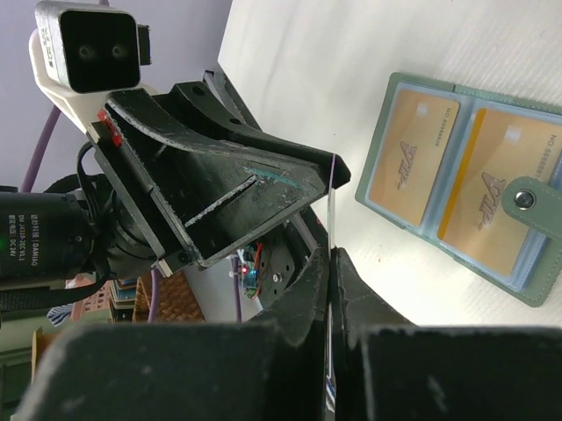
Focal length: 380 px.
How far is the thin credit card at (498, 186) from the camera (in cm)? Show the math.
Actual size ≈ 8.5 cm
Edges: (472, 257), (525, 116)
Size in pixels = √((525 − 472)² + (257 − 116)²) = 151 px
Depth = focal length × actual size / size in pixels = 380 × 8.5 / 151 = 21.4 cm
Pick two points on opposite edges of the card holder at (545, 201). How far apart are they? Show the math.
Actual size ≈ 10.2 cm
Edges: (463, 264), (512, 97)
Size in pixels = √((512 − 463)² + (264 − 97)²) = 174 px
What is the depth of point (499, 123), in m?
0.214
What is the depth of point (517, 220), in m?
0.188
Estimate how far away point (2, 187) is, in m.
0.490
